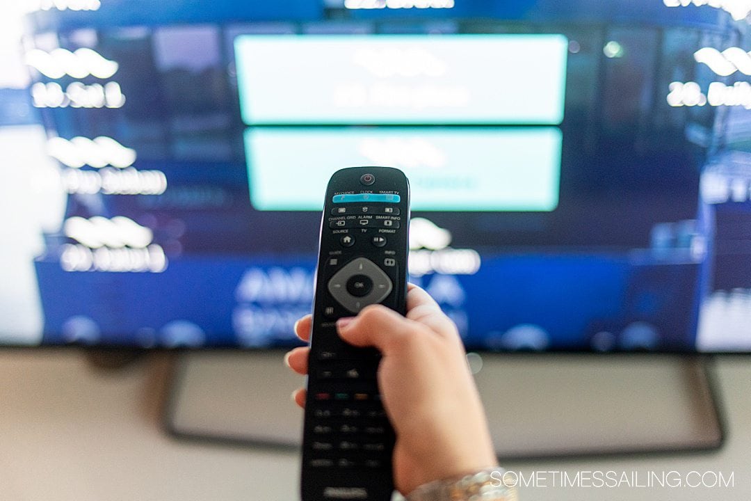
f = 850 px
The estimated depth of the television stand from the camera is 109.6 cm.
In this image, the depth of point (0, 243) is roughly 109.9 cm.
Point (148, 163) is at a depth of 106.1 cm.
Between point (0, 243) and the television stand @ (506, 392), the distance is 68.1 cm.
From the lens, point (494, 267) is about 107.7 cm away.
